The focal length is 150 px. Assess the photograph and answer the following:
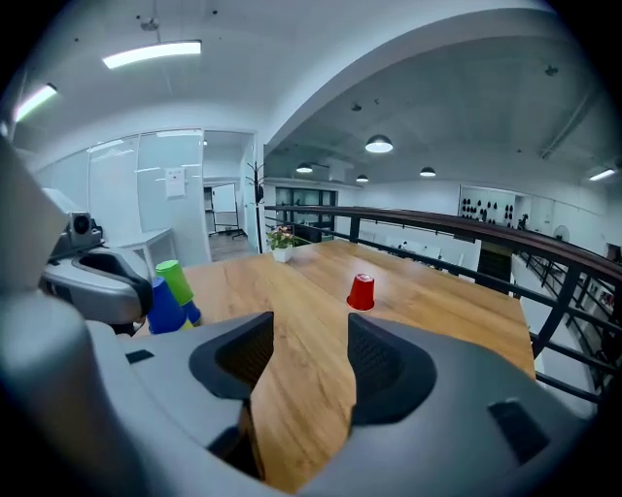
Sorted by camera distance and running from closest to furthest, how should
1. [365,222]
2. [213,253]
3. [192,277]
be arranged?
[192,277] < [213,253] < [365,222]

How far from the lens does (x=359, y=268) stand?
566mm

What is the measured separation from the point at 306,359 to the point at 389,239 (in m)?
6.641

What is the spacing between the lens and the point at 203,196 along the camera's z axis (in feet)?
6.562

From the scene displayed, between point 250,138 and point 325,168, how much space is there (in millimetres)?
3506

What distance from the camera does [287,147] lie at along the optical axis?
4734 mm

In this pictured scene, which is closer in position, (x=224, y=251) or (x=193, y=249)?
(x=193, y=249)

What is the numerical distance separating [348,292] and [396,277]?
0.692 feet

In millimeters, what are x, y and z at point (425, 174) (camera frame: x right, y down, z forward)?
(3570, -2255, 3764)

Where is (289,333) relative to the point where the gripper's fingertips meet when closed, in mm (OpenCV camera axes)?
(-42, 130, 169)

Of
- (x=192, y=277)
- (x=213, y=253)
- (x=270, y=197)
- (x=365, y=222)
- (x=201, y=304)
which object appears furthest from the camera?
(x=365, y=222)

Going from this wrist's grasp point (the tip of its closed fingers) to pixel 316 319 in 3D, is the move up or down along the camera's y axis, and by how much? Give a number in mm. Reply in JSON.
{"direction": "down", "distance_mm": 118}

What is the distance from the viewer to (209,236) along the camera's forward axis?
4.498 metres

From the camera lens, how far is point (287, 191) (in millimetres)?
5847

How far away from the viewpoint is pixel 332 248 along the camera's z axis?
0.821 meters

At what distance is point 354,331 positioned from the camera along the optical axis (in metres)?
0.083

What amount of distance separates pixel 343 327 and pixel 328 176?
558.0cm

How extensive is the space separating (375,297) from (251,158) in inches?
117.82

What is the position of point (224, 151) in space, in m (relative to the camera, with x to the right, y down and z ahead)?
(-2.749, -2.883, 3.713)

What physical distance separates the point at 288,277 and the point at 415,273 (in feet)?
1.601

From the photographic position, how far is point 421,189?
460.5 centimetres

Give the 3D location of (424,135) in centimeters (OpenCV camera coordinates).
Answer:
(316.0, -312.0, 300.9)

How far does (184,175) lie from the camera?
1.735 metres

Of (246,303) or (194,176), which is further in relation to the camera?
(194,176)

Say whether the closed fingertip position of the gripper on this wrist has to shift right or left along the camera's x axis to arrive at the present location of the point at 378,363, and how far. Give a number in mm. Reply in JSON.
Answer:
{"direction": "right", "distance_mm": 40}

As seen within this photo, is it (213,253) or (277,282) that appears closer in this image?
(277,282)

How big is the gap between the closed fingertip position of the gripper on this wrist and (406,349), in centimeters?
7.5
